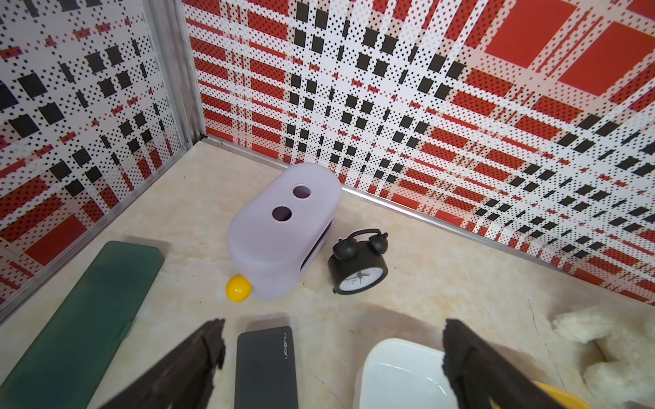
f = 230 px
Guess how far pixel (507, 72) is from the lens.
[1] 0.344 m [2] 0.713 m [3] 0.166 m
1
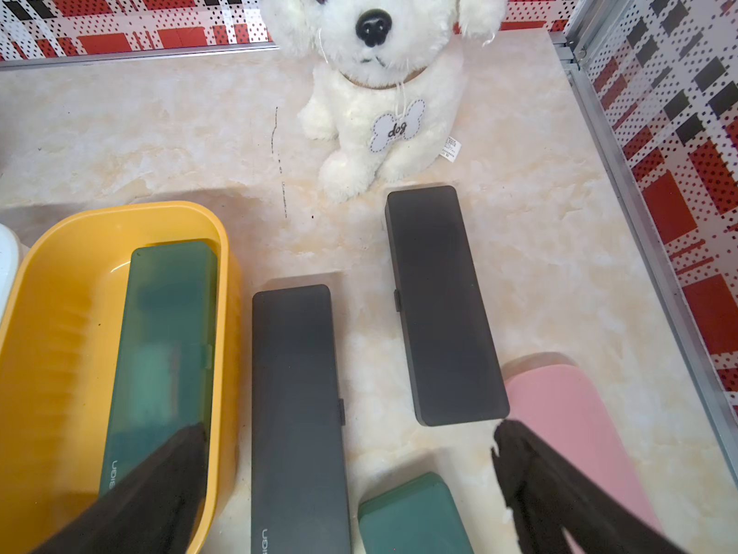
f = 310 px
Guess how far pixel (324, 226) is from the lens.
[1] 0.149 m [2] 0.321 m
2
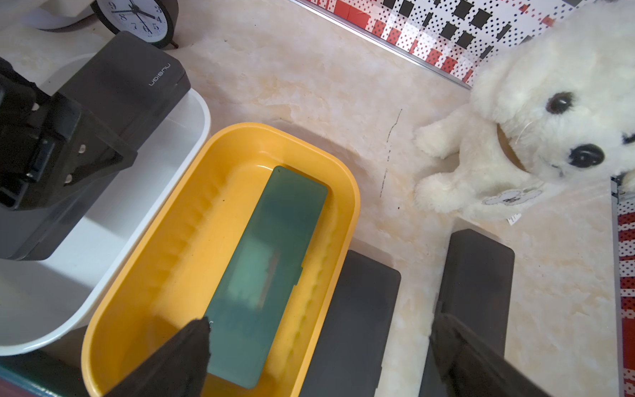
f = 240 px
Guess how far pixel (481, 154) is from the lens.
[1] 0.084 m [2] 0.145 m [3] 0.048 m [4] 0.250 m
4
